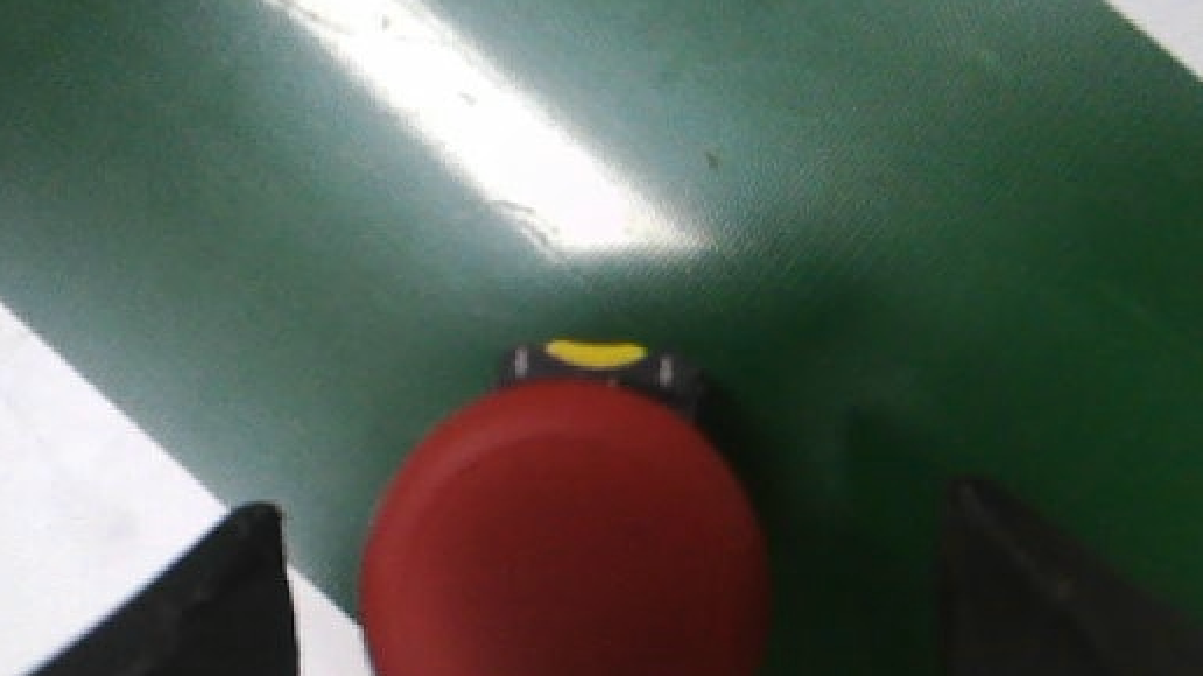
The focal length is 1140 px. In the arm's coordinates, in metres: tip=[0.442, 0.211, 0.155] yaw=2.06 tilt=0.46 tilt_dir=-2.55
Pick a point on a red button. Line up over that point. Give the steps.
Red button: pixel (567, 595)
Going straight down, the gripper lands at: (634, 577)
Offset right in the picture ≈ -0.007 m
Offset up in the picture ≈ -0.002 m
Picture right, in the arm's axes = (cos(yaw), sin(yaw)) = (cos(2.06), sin(2.06)) = (-0.470, 0.883)
Picture up, in the arm's axes = (-sin(yaw), cos(yaw)) = (-0.883, -0.470)
Move = offset right * picture right + offset up * picture up = -0.007 * (-0.470, 0.883) + (-0.002) * (-0.883, -0.470) = (0.005, -0.005) m
Target = tip + move = (0.442, 0.211) + (0.005, -0.005) = (0.447, 0.206) m
Distance to move = sqrt(0.005^2 + (-0.005)^2) = 0.007 m
Lined up to begin with (within 0.02 m)? 0.007 < 0.02, so yes
